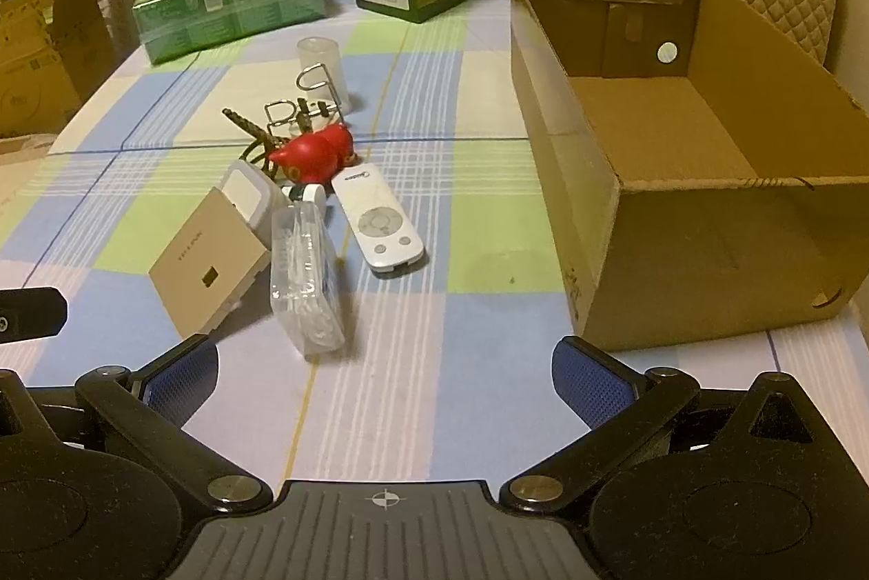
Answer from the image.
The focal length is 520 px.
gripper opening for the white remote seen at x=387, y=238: 0.041 metres.
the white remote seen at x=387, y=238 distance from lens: 0.361 metres.
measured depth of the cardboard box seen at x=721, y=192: 0.197 metres.
